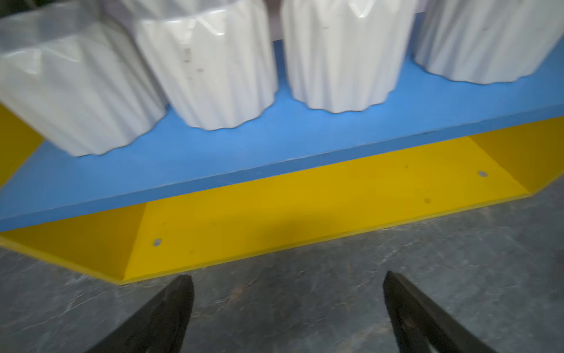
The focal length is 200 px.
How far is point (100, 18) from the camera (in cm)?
12.6
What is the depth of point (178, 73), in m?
0.125
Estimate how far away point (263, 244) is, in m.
0.240
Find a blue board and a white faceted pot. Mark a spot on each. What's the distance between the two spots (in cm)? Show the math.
Blue board: at (181, 159), depth ≈ 14.2 cm
White faceted pot: at (345, 38), depth ≈ 11.8 cm
Offset across the image ≈ 12.8 cm
Depth offset = 14.2 - 11.8 = 2.4 cm
Straight-line distance = √(offset across the image² + depth offset²) = √(12.8² + 2.4²) = 13.0 cm
